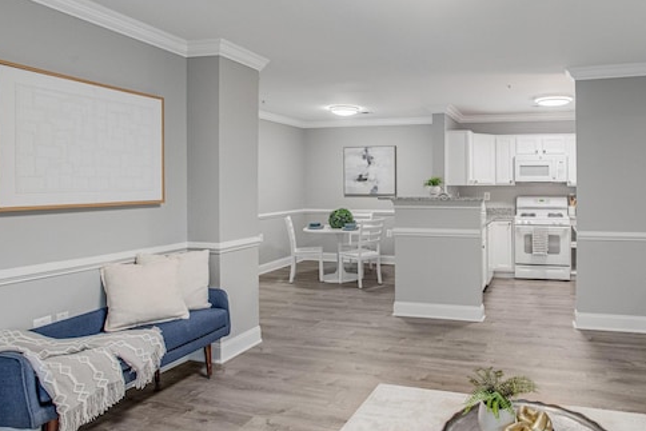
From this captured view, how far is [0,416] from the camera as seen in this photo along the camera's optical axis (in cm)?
256

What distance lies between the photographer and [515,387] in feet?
6.73

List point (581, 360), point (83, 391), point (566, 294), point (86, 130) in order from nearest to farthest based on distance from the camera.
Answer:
1. point (83, 391)
2. point (86, 130)
3. point (581, 360)
4. point (566, 294)

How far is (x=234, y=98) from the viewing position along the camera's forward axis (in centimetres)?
432

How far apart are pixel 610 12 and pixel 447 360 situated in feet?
8.73

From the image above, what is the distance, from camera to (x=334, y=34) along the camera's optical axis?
13.0ft

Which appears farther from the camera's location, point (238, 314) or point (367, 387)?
point (238, 314)

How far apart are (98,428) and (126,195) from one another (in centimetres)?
144

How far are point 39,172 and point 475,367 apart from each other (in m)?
3.12

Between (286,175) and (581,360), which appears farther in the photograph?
(286,175)

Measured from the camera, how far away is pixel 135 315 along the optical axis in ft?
11.3

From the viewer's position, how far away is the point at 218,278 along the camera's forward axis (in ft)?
13.8

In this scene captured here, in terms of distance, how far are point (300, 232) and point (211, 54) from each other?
18.2 ft

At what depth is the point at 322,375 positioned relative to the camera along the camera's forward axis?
3874 millimetres

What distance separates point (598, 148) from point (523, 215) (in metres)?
3.10

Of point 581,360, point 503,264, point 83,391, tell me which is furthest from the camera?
point 503,264

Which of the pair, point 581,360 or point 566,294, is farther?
point 566,294

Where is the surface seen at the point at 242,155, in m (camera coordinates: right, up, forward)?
(-0.65, 0.48, 4.45)

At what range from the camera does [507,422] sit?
196 centimetres

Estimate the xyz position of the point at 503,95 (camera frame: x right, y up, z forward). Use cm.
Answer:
(217, 144, 644)

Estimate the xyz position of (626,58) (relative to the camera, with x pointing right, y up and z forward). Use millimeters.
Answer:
(2562, 1330, 4471)

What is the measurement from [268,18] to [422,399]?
2.63 meters

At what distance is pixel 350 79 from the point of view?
5657 millimetres
